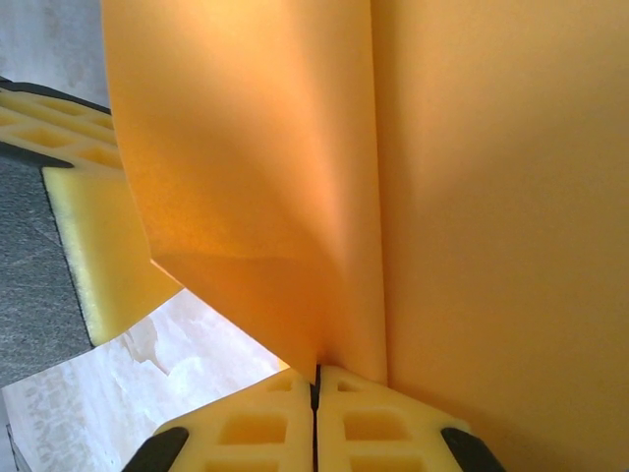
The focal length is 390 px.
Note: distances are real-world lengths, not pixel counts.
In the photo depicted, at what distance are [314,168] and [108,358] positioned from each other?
193mm

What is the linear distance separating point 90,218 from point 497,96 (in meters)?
0.07

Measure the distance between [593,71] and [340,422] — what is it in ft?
0.21

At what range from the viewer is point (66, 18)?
162 millimetres

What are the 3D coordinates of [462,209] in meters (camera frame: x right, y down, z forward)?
(0.025, -0.005, 0.067)

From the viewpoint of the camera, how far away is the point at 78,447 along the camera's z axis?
0.983 ft

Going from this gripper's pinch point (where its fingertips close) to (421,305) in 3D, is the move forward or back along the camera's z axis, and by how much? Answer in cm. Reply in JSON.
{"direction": "back", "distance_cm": 1.7}

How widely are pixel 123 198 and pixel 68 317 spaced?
0.03 metres

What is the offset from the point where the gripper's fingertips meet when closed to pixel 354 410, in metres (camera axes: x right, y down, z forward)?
(0.007, -0.004, -0.023)

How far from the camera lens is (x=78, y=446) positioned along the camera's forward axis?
29.9cm

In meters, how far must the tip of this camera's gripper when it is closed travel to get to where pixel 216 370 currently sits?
0.05

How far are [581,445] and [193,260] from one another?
75 mm

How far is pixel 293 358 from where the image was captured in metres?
0.09

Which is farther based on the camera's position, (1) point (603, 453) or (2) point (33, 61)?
(2) point (33, 61)

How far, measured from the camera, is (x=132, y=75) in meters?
0.07

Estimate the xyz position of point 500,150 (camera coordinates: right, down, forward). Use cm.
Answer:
(2.9, -1.4, 6.1)

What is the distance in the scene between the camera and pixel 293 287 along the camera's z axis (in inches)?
3.23

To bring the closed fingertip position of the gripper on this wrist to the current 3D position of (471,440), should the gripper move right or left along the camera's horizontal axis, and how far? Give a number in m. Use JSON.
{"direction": "right", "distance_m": 0.024}

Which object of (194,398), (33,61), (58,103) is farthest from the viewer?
(33,61)

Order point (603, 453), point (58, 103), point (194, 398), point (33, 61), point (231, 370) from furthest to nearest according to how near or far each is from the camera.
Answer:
point (33, 61)
point (194, 398)
point (231, 370)
point (58, 103)
point (603, 453)

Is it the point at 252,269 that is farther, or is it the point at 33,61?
the point at 33,61

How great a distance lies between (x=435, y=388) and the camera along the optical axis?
0.08 metres

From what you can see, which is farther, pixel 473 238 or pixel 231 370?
pixel 231 370

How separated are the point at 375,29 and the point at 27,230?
0.228 feet

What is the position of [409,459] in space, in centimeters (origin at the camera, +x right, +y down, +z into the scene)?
(1.4, 3.3, 5.7)

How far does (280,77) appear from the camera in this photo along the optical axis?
0.07 meters

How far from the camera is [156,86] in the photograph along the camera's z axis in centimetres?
6.8
